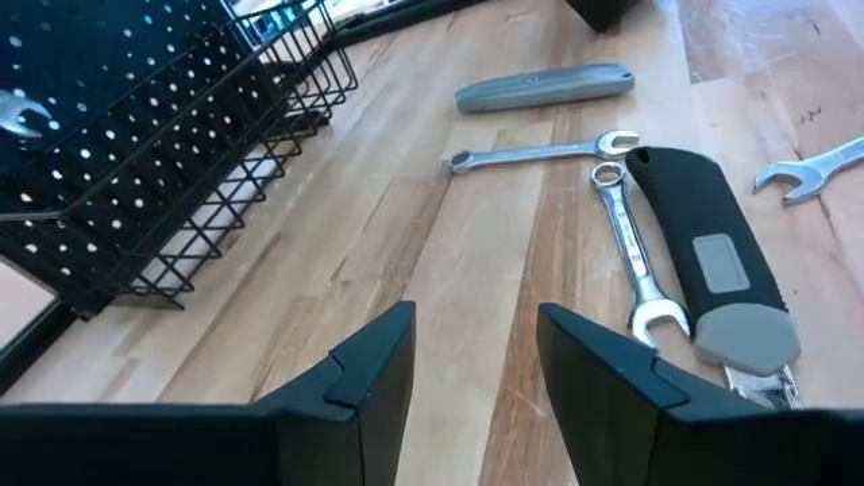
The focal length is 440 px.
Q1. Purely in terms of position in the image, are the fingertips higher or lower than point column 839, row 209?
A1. The fingertips are lower in the image.

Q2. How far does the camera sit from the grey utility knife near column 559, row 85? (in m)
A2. The camera's distance to the grey utility knife near column 559, row 85 comes out to 0.326 meters.

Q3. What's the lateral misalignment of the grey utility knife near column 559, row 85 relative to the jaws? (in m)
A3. Relative to the jaws, the side-to-side position of the grey utility knife near column 559, row 85 is 0.081 meters right.

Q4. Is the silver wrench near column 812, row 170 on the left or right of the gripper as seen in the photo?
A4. The lateral correction needed for the silver wrench near column 812, row 170 is to the right.

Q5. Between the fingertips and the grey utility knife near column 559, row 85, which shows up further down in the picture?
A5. In the picture, the fingertips appear further down.

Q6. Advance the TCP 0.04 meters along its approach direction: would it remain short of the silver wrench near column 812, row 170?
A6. yes

